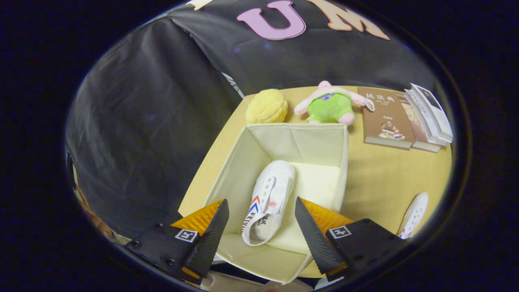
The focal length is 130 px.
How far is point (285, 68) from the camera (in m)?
0.577
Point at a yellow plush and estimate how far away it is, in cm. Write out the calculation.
Location: (267, 106)
Edges: (246, 107), (289, 105)
Span in the image = √((289 − 246)² + (107 − 105)²) = 43 px
Actual span ≈ 15.0 cm
Depth = focal length × actual span / span in the image = 130 × 15.0 / 43 = 45.3 cm
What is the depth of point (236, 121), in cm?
64.7
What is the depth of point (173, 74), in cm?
48.9
